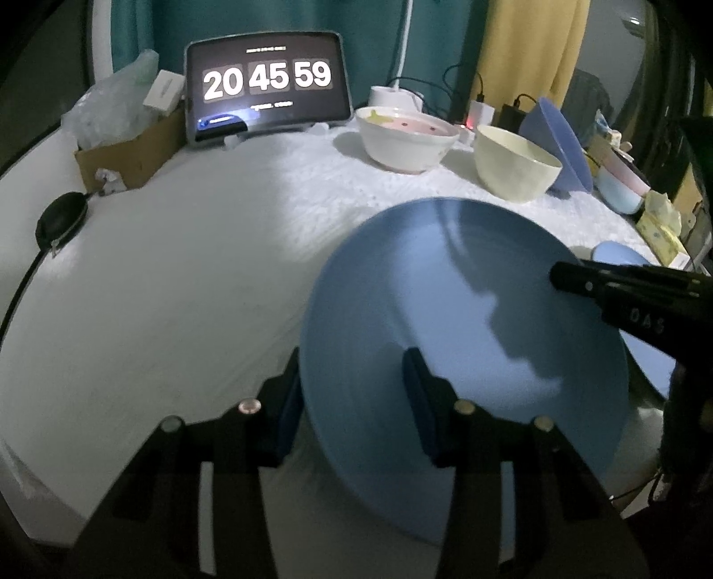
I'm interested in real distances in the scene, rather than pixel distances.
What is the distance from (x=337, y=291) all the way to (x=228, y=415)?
0.074 m

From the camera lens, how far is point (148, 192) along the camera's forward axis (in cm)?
23.3

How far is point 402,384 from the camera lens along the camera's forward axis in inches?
4.71

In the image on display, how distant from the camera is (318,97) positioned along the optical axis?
335 mm

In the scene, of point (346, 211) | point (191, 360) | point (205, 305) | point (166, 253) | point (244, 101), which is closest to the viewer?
point (191, 360)

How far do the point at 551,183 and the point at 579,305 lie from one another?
0.193 m

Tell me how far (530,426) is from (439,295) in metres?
0.095

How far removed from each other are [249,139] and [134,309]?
0.961 feet

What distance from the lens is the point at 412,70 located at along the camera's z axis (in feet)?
1.184

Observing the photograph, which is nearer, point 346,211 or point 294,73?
point 346,211

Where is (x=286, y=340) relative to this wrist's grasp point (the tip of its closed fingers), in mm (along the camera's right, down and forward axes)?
(-37, -6, 11)

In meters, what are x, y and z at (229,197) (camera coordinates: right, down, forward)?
(-0.117, -0.083, 0.226)

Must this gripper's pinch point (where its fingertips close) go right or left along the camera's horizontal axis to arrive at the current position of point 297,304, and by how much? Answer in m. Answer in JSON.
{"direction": "left", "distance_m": 0.034}

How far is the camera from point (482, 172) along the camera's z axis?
0.908ft

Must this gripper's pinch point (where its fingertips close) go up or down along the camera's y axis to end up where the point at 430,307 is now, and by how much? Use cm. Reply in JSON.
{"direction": "up", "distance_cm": 2.4}

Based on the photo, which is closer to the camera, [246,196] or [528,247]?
[528,247]

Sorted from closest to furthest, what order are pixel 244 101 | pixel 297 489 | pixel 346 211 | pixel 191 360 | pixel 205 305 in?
pixel 297 489, pixel 191 360, pixel 205 305, pixel 346 211, pixel 244 101

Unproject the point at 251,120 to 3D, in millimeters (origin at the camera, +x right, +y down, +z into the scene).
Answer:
(-144, -232, 309)

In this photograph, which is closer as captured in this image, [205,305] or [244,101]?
[205,305]

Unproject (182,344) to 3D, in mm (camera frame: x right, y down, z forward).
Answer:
(-98, 33, 131)

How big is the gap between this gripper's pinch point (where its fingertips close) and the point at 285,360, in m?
0.036

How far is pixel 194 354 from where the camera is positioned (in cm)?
12.8

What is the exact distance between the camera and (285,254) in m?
0.183

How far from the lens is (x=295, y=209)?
219 mm

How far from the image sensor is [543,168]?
0.718ft

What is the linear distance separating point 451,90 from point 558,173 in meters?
0.315

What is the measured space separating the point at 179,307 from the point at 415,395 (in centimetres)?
14.5
